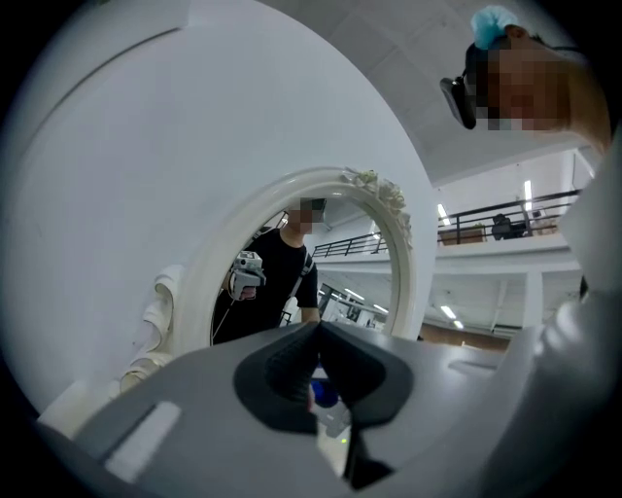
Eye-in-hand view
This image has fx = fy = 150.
> Find out if the surface at <202, 205> is farther than 110 millimetres from the camera
yes
> What's the camera depth reading for the surface at <235, 186>? I need it in mm.
approx. 213 millimetres
> Estimate the distance from the camera to the surface at <320, 152>. I need it in mm.
approx. 290 millimetres
> What's the distance between the surface at <364, 122> and the surface at <307, 153>? I need it in mm.
approx. 357 millimetres
> How much farther from the camera is the surface at <364, 122> than the surface at <193, 333>? I need it in mm.
approx. 262 millimetres
> How much distance separates the camera from the surface at <205, 317>? I need it in mm.
approx. 174 millimetres
